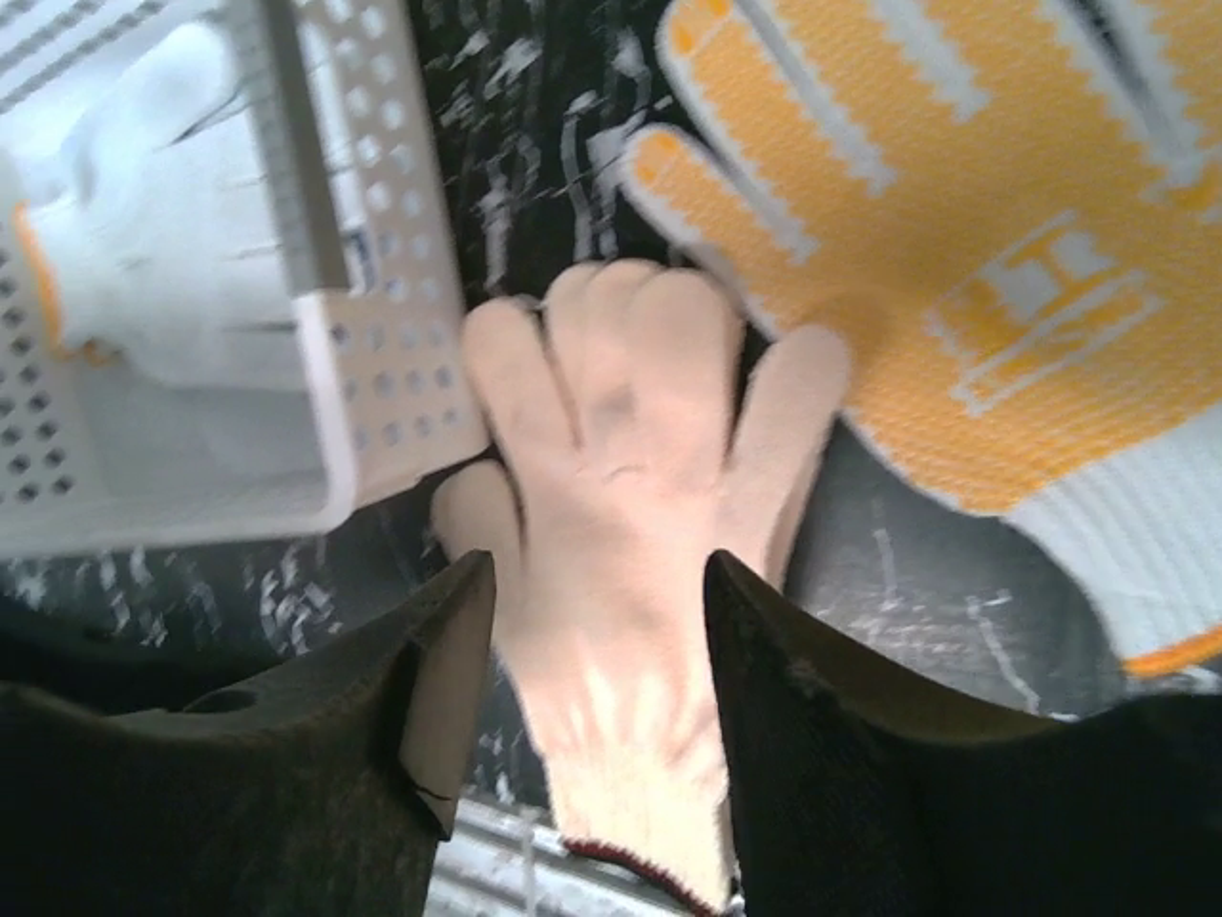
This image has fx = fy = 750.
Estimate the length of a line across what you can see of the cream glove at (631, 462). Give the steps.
Real size: about 19.5 cm
Edge pixels: (551, 806), (676, 270)
Size in the image = sqrt((676 - 551)^2 + (806 - 270)^2) = 550 px
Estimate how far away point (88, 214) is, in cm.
33.8
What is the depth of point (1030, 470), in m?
0.196
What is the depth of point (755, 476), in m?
0.210
